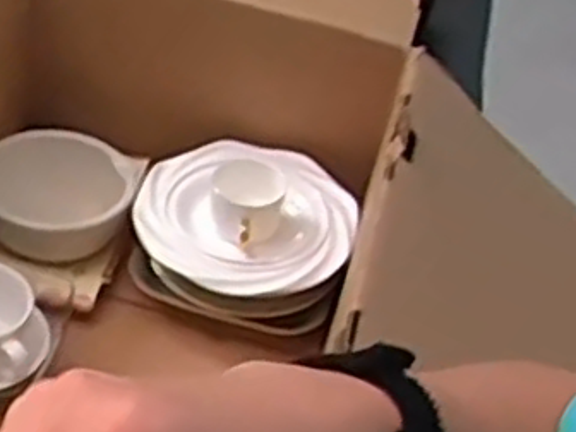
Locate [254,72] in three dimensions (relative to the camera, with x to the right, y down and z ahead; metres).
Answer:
(-0.037, -0.154, 1.156)

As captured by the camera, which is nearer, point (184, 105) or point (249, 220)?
point (249, 220)

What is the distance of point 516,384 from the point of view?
41.1 cm

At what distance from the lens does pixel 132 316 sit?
41.52 inches

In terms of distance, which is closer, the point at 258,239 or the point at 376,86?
the point at 258,239

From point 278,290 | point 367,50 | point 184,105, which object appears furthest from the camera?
point 184,105

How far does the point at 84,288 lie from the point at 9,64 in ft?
1.026

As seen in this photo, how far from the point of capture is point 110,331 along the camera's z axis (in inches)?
41.37

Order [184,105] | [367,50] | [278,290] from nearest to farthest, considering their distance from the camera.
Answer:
[278,290] < [367,50] < [184,105]

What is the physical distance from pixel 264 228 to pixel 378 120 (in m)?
0.219

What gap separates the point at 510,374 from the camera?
1.351 ft

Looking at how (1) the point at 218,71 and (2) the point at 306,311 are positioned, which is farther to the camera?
(1) the point at 218,71

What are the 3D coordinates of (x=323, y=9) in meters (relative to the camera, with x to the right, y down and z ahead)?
(0.033, -0.205, 1.083)

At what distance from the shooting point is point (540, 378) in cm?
41.4

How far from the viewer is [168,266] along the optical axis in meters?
1.011

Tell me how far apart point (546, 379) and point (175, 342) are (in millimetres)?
671

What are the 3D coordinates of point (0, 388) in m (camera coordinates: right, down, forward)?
(-0.249, 0.149, 0.890)

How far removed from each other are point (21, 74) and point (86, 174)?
0.581 feet

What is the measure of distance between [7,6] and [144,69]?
0.165m

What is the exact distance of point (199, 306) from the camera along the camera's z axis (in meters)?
1.033

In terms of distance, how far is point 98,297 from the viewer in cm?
105.5

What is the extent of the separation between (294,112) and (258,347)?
284 millimetres

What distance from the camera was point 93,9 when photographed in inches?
44.60
